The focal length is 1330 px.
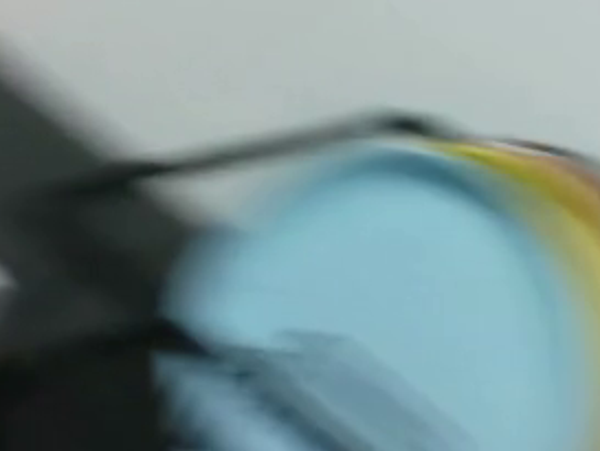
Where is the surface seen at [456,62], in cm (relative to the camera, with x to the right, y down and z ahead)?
(9.3, -9.7, 78.7)

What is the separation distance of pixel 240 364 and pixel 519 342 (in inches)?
5.29

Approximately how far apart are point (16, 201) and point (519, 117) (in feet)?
0.945

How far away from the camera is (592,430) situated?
0.561m

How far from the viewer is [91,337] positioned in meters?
0.627

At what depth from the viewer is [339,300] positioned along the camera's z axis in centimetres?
61.1

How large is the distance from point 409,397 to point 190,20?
1.281 feet

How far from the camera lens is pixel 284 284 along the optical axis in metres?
0.623

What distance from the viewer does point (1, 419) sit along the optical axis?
0.574 meters

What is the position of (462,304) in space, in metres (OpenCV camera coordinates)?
(0.072, 0.035, 0.585)

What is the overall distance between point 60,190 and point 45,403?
0.166 meters

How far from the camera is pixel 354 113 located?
0.840 metres

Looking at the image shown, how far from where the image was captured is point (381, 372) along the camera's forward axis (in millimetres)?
602

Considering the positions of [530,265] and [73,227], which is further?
[73,227]

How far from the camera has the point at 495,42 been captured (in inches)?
30.24

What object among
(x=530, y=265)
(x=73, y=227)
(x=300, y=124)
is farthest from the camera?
(x=300, y=124)

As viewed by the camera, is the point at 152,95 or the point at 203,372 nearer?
the point at 203,372

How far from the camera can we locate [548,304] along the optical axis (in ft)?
1.858

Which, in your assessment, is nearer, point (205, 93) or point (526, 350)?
point (526, 350)

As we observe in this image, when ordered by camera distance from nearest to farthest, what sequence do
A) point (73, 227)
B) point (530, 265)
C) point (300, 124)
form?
point (530, 265) → point (73, 227) → point (300, 124)

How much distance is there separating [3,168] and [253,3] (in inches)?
8.80

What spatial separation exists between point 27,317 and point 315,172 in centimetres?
15.1

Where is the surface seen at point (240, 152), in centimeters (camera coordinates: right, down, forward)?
(-3.6, -4.4, 80.4)
